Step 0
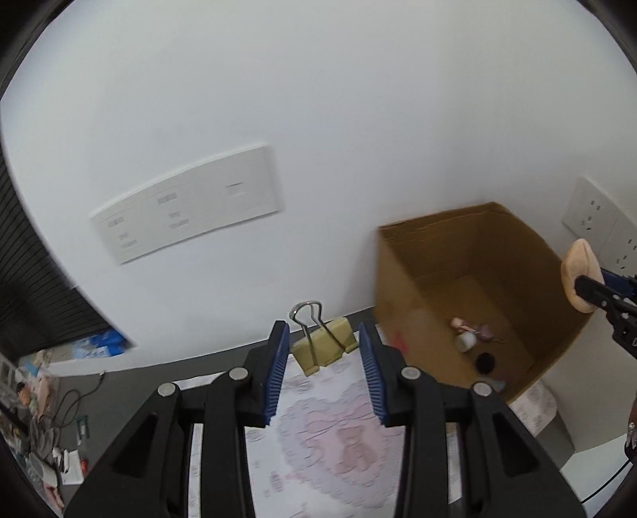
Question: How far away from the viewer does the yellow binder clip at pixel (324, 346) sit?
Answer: around 12.9 cm

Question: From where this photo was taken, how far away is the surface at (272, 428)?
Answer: around 33.8 cm

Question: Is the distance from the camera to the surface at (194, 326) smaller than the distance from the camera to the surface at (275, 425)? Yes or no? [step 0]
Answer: no

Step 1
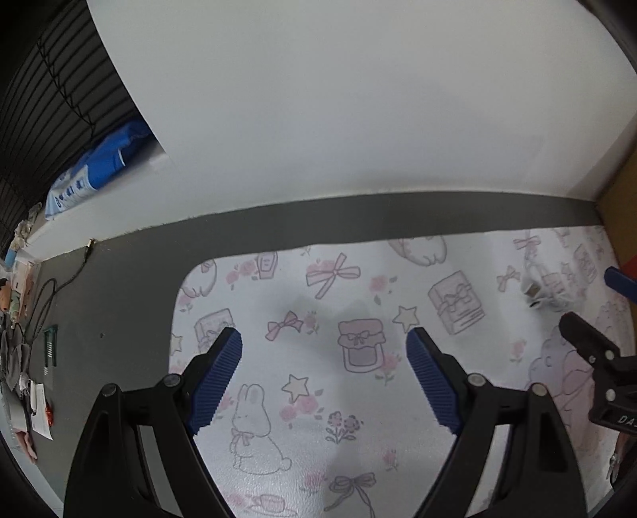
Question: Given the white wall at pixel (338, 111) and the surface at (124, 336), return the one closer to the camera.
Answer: the white wall at pixel (338, 111)

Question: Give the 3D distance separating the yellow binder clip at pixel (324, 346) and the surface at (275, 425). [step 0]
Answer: around 32.4 cm

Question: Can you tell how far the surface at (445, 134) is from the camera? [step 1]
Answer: around 15.1 cm

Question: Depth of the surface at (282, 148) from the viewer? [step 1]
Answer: around 16.8 cm

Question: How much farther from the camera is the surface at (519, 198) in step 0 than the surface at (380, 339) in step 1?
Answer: 20.6 cm

